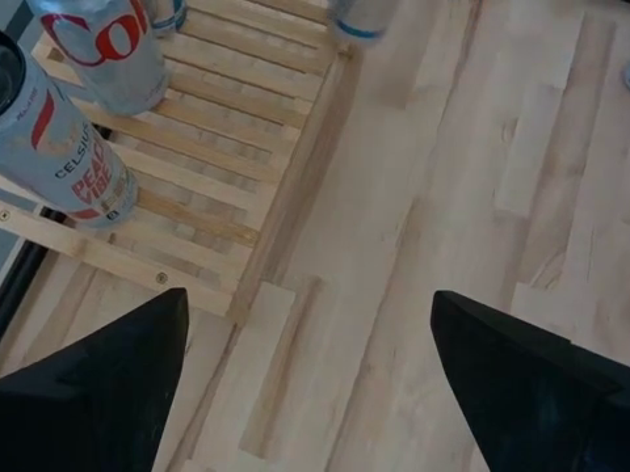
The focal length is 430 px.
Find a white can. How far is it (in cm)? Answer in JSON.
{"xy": [356, 26], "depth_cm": 33.2}
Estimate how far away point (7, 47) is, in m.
0.192
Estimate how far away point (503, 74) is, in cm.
55.7
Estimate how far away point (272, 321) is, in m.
0.478
